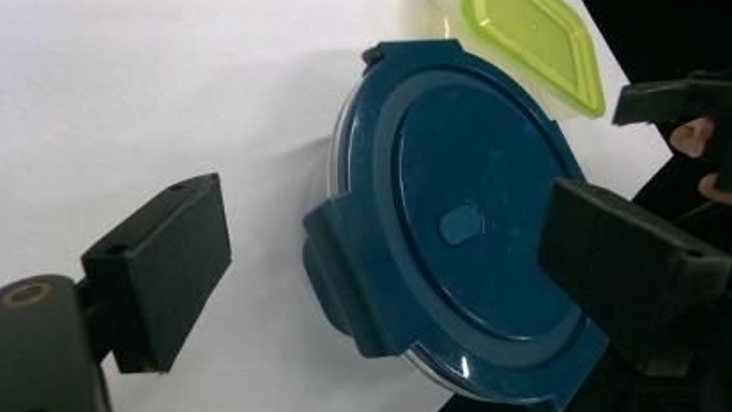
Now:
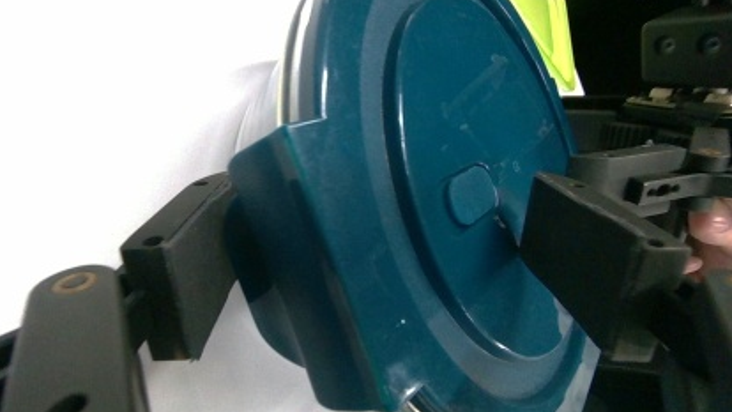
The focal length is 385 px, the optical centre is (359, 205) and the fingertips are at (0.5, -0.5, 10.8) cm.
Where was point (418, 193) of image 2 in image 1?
[415, 228]
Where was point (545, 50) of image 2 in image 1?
[567, 88]
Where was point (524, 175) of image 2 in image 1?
[511, 206]
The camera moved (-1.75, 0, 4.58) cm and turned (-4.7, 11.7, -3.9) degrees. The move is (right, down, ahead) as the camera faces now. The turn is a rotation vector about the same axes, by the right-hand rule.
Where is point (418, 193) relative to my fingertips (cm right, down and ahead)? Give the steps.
Match in image 1: (415, 228)
Lens distortion: small
Without the rotation = (415, 228) rotated by (4.7, -11.7, 3.9) degrees = (335, 197)
Shift in x = 335 - 418 = -83 px
Pixels from centre = 335 - 359 = -24 px
Depth = (focal length * move right - pixels from centre * move ahead) / shift = (385 * (-1.75) - (-24) * 4.58) / (-83) = (-673.75 - (-109.92)) / (-83) = -563.83 / (-83) = 6.8 cm
Right of the camera = (x - centre x) * depth / focal length = (418 - 359) * 6.8 / 385 = 1.0 cm
Down from the camera = (y - centre y) * depth / focal length = (193 - 205) * 6.8 / 385 = -0.2 cm
From the fingertips = (right, down, depth) - fingertips = (1.0, -0.2, 6.8) - (0.5, -0.5, 10.8) = (0.5, 0.3, -4.0) cm
Between the fingers? maybe
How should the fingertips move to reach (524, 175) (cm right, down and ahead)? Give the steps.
Match in image 1: (511, 206)
Lens distortion: small
Without the rotation = (511, 206) rotated by (4.7, -11.7, 3.9) degrees = (427, 182)
Shift in x = 427 - 524 = -97 px
Pixels from centre = 427 - 359 = 68 px
Depth = (focal length * move right - pixels from centre * move ahead) / shift = (385 * (-1.75) - 68 * 4.58) / (-97) = (-673.75 - 311.44) / (-97) = -985.19 / (-97) = 10.2 cm
Right of the camera = (x - centre x) * depth / focal length = (524 - 359) * 10.2 / 385 = 4.4 cm
Down from the camera = (y - centre y) * depth / focal length = (175 - 205) * 10.2 / 385 = -0.8 cm
From the fingertips = (right, down, depth) - fingertips = (4.4, -0.8, 10.2) - (0.5, -0.5, 10.8) = (3.9, -0.3, -0.6) cm
Between the fingers? maybe
